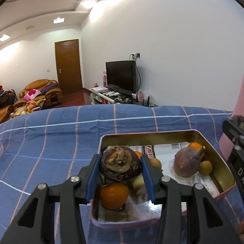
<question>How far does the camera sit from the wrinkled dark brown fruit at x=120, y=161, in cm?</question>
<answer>10.0 centimeters</answer>
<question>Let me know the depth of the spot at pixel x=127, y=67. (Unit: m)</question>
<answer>1.436 meters</answer>
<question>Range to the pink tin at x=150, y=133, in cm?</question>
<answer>20.8 centimeters</answer>
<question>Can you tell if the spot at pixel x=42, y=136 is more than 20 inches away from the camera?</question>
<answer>No</answer>
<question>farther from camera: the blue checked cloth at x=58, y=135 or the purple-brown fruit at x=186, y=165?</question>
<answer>The blue checked cloth</answer>
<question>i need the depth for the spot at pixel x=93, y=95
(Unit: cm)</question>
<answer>226.5 centimeters</answer>
